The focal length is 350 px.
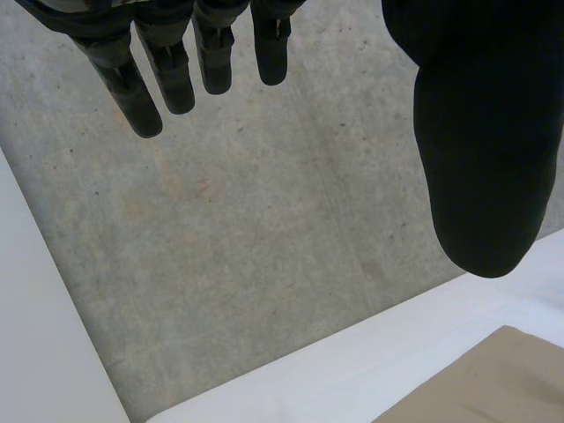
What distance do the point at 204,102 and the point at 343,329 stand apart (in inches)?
22.53

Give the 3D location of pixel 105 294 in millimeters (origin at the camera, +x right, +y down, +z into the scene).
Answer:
(-358, 162, 693)

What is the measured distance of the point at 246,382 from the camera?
71.6cm

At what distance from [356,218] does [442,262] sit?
238 millimetres

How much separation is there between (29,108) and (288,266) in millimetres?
590

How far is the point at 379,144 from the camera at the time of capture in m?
0.76

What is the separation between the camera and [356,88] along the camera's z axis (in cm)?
74.7

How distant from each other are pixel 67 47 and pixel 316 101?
49.3 centimetres

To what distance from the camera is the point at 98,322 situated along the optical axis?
0.69m

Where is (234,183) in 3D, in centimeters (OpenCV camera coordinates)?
(-9.9, -6.4, 71.9)

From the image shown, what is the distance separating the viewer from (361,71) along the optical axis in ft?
2.45

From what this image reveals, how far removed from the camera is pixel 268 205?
0.73m

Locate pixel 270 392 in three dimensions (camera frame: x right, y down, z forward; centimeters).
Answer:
(-2.3, 34.1, 65.9)

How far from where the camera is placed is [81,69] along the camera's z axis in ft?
2.15

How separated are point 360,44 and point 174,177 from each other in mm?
486

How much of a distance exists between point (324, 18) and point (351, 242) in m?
0.48

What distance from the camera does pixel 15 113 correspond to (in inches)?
25.26

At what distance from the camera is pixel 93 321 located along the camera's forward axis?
69.3cm
